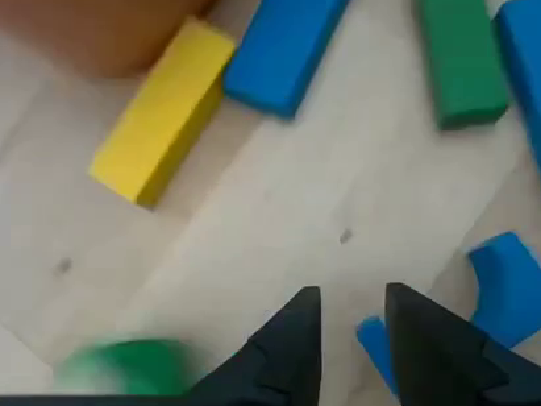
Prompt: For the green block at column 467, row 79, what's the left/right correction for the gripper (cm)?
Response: 4.9 cm right

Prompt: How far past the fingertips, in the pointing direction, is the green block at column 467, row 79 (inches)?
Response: 2.8 in

